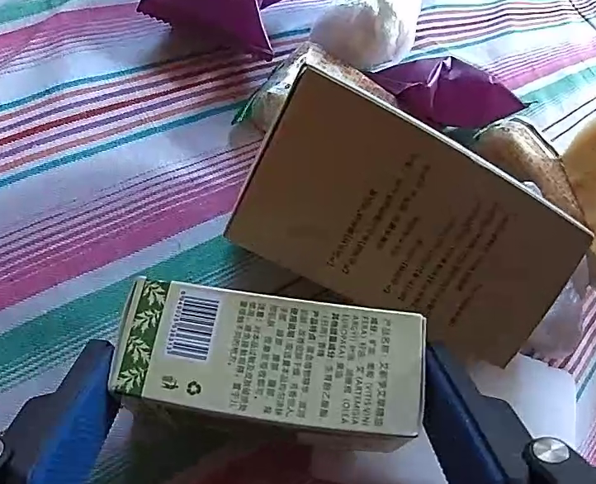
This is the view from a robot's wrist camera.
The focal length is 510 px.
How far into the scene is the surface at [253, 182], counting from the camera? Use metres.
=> 0.130 metres
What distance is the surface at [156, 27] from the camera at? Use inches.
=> 7.9 inches
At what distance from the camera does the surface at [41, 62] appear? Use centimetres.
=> 16.8 centimetres
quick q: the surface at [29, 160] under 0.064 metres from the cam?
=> no
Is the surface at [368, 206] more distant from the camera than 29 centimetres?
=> no
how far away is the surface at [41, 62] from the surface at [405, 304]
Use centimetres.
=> 15.7 centimetres
